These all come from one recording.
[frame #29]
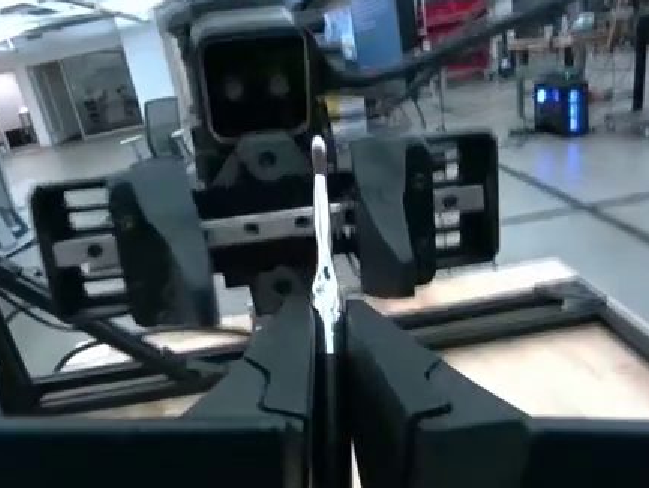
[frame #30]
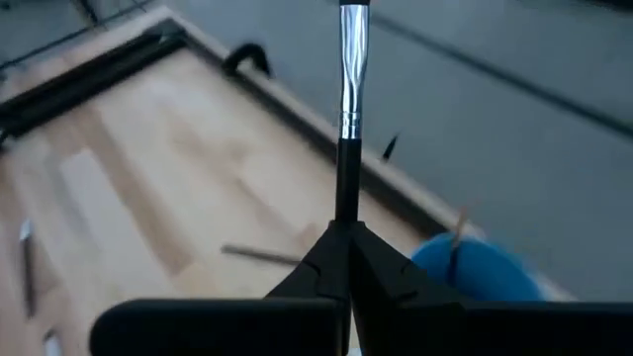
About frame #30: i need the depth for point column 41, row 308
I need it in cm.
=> 33.8 centimeters.
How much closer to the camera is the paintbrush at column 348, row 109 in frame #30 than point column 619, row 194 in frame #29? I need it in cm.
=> 310.5 centimeters.
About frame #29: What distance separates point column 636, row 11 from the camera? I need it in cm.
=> 394.7 centimeters.
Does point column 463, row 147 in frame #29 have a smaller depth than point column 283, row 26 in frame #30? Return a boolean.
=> True
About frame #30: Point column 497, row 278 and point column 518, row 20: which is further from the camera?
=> Point column 518, row 20.
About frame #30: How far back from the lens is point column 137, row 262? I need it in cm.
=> 35.7 centimeters.
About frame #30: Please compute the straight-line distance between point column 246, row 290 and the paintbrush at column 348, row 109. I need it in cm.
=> 27.4 centimeters.
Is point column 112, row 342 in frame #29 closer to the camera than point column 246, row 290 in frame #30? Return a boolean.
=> False
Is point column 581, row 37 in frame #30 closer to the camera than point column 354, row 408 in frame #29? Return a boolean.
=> False
